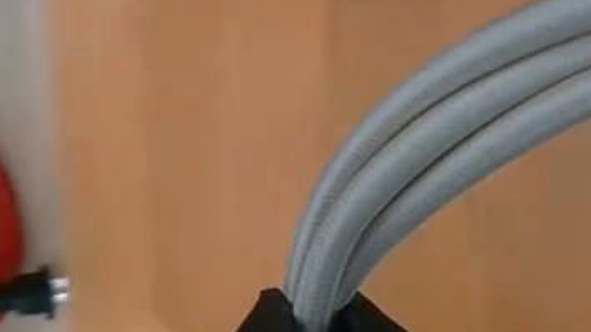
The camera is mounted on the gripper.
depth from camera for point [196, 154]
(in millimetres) about 245mm
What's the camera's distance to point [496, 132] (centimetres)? about 8.3cm
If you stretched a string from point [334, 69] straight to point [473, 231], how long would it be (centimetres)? about 9.0cm
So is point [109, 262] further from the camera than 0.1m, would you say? yes
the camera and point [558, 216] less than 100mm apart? no
